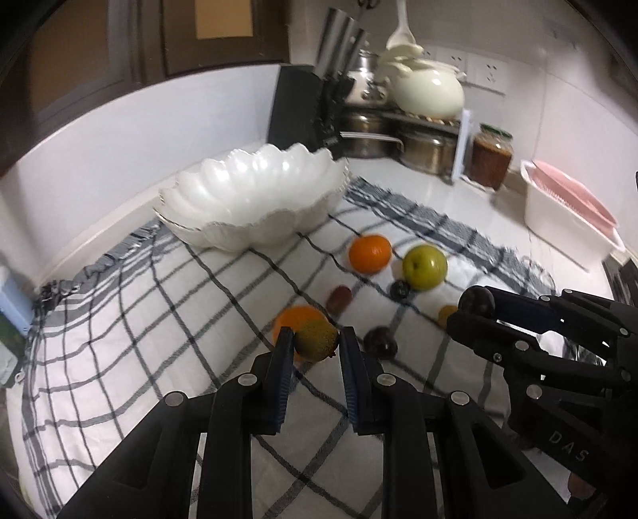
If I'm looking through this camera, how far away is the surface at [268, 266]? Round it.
The camera is 28 centimeters from the surface at [268, 266].

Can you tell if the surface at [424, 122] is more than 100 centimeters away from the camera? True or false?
false

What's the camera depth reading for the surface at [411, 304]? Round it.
The depth is 23 centimeters.

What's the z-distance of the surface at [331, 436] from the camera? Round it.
Roughly 15 centimeters.

